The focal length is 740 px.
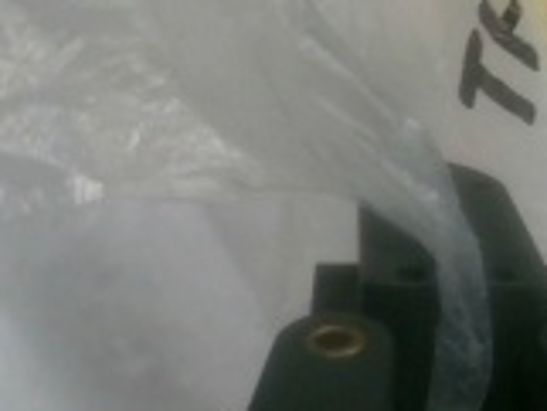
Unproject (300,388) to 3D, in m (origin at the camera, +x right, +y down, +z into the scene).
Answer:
(0.003, 0.016, 0.066)

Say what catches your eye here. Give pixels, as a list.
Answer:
- bag (154, 1)

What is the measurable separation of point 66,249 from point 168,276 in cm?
2.9

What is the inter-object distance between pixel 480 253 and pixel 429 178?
1.3 cm

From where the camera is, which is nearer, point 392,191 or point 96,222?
point 392,191

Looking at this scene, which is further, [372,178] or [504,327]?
[372,178]

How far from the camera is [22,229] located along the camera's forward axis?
0.22 m

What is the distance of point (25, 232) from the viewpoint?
0.714ft

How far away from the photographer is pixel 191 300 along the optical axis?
8.50 inches

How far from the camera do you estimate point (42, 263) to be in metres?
0.21

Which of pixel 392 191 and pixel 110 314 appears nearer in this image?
pixel 392 191

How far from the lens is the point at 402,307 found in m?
0.08

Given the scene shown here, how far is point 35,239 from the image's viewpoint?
21.7 cm

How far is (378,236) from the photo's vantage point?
0.09 metres

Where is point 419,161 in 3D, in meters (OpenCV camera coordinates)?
(0.019, -0.006, 0.094)

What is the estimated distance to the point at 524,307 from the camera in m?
0.08

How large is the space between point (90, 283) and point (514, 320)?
155mm
